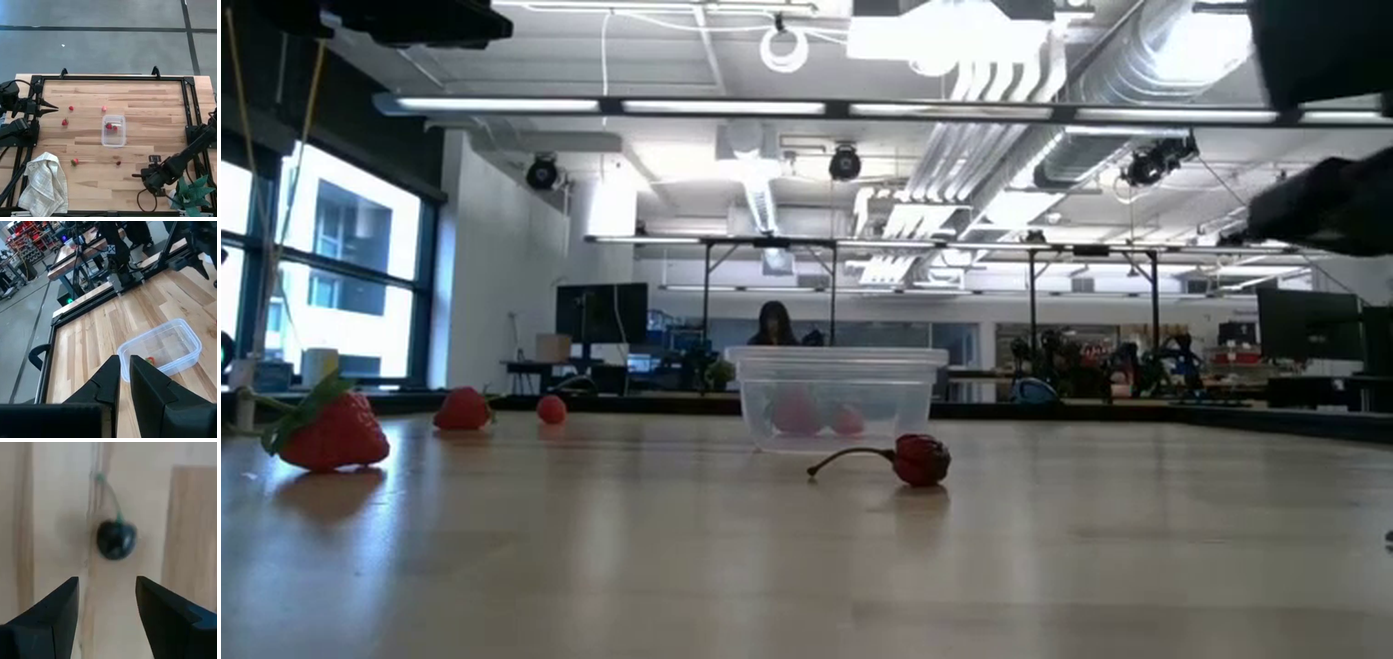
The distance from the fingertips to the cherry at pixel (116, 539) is 26 mm.
